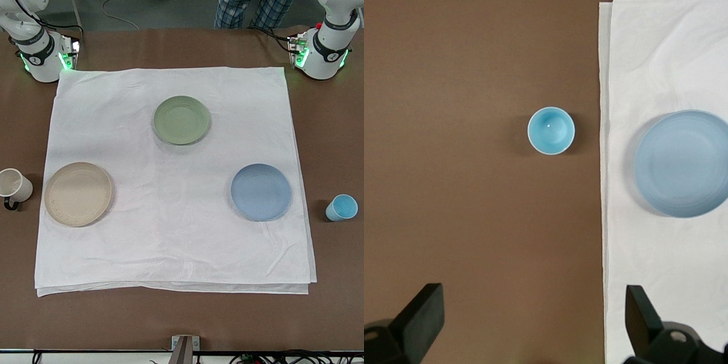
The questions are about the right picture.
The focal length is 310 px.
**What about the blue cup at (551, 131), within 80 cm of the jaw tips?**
Yep.

